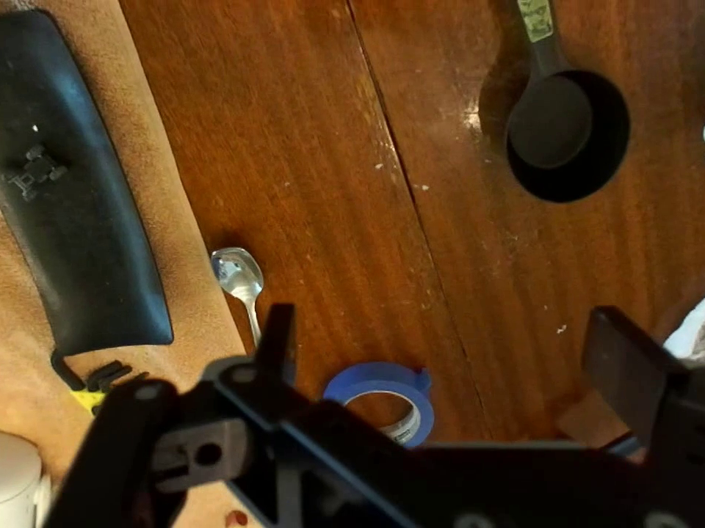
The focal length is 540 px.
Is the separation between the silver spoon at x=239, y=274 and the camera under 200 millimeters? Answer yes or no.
No
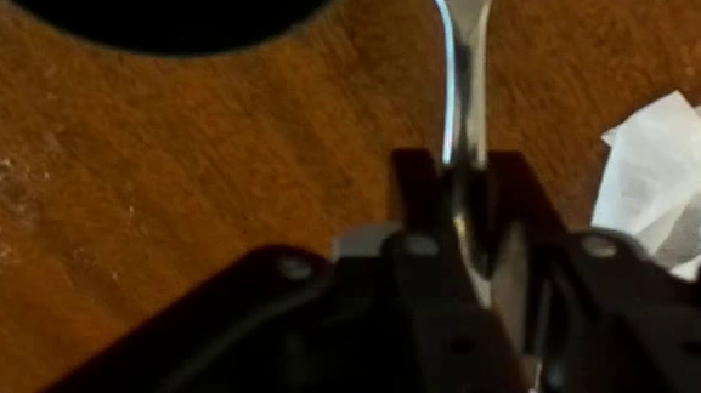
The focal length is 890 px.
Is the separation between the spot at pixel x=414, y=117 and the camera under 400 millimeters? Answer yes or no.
Yes
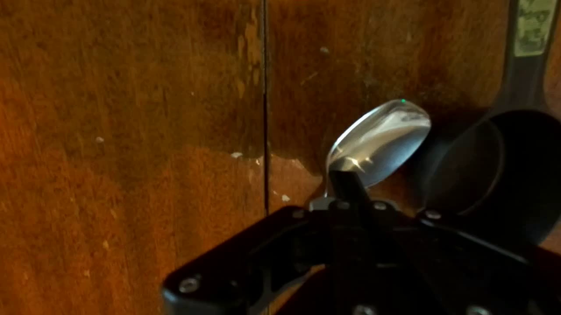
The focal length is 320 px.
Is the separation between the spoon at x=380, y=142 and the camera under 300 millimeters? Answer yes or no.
Yes
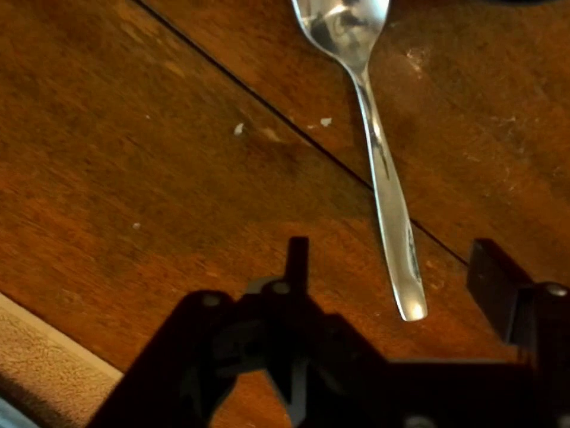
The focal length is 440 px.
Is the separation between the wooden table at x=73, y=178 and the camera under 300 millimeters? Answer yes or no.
Yes
